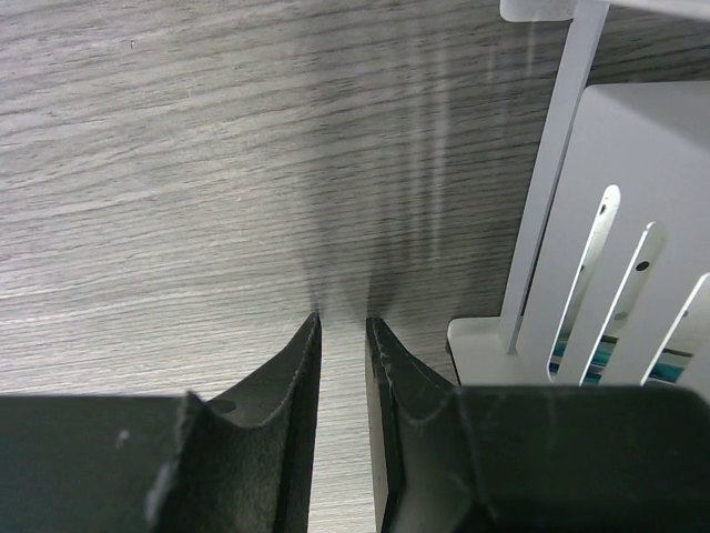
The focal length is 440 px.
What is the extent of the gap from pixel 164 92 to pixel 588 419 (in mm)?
113

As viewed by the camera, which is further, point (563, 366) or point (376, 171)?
point (376, 171)

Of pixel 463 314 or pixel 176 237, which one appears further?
pixel 463 314

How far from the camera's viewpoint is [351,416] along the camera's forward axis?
0.606ft

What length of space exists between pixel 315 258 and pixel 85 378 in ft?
0.34

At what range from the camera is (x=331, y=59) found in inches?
4.09

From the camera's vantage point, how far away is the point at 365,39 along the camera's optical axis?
0.10 metres

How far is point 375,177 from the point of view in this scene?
12.2cm

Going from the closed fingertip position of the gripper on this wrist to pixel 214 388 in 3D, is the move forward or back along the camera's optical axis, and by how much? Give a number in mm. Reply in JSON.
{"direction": "forward", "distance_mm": 21}

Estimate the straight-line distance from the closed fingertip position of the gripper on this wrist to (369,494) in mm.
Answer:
123

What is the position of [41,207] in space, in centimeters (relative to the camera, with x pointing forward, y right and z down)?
(12.3, -9.0, -1.8)

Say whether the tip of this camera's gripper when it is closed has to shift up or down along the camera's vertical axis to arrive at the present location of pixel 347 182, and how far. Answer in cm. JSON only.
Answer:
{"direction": "up", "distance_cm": 4.2}

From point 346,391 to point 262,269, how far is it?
0.07m

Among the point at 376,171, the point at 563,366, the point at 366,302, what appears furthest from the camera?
the point at 366,302

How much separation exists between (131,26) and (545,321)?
0.12 metres

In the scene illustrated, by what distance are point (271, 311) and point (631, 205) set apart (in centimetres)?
11.0

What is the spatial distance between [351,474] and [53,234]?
163mm

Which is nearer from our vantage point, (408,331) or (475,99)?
(475,99)

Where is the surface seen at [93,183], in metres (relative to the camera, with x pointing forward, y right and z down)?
(0.120, -0.073, -0.024)

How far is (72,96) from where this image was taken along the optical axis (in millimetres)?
106

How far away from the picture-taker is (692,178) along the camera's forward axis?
6.3 cm

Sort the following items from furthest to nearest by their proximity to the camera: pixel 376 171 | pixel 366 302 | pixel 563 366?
pixel 366 302 > pixel 376 171 > pixel 563 366

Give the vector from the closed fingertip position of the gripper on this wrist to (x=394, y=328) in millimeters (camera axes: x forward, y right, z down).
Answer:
(6, 17, 3)

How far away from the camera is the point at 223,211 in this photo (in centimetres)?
12.7

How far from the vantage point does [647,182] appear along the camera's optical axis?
0.234 ft

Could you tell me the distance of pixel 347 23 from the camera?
0.10 metres

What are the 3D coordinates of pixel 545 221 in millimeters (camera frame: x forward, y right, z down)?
(119, 52, -13)
